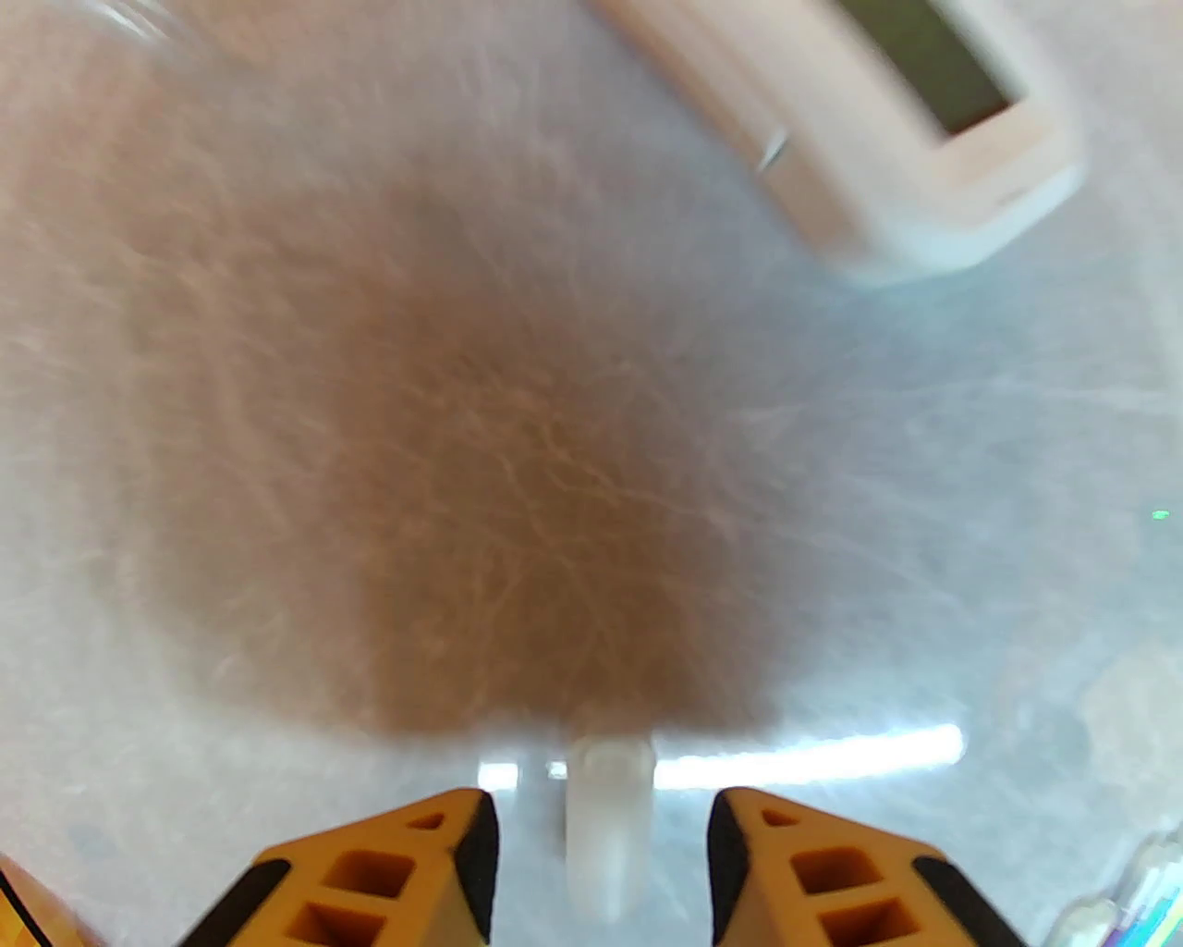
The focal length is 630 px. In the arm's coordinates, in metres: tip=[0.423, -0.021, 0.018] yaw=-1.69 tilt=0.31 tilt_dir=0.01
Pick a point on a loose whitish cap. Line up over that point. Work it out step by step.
Loose whitish cap: pixel (605, 827)
Spot straight below the gripper: (557, 750)
Gap right in the image ≈ 0.008 m
Gap up in the image ≈ -0.011 m
Image right, in the arm's axes = (cos(yaw), sin(yaw)) = (cos(-1.69), sin(-1.69)) = (-0.119, -0.993)
Image up, in the arm's axes = (-sin(yaw), cos(yaw)) = (0.993, -0.119)
Move = gap right × image right + gap up × image up = 0.008 × (-0.119, -0.993) + (-0.011) × (0.993, -0.119) = (-0.012, -0.007) m
Goal = tip + move = (0.423, -0.021) + (-0.012, -0.007) = (0.411, -0.028) m
Distance to move = √((-0.012)² + (-0.007)²) = 0.014 m
Lined up already (within 0.02 m)? 0.014 < 0.02, so yes
